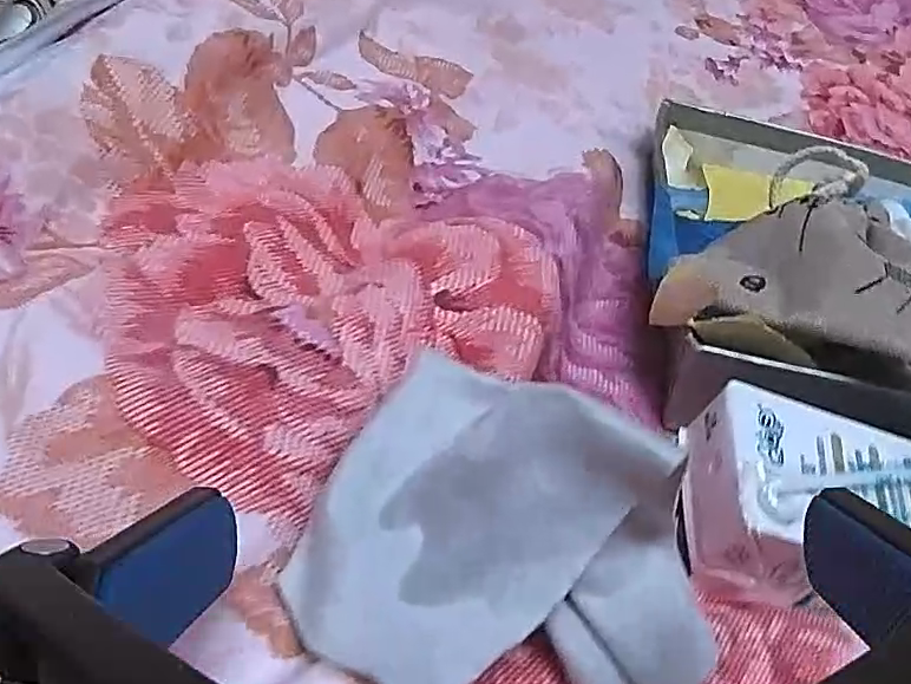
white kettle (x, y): No white kettle in view
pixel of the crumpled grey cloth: (x=498, y=574)
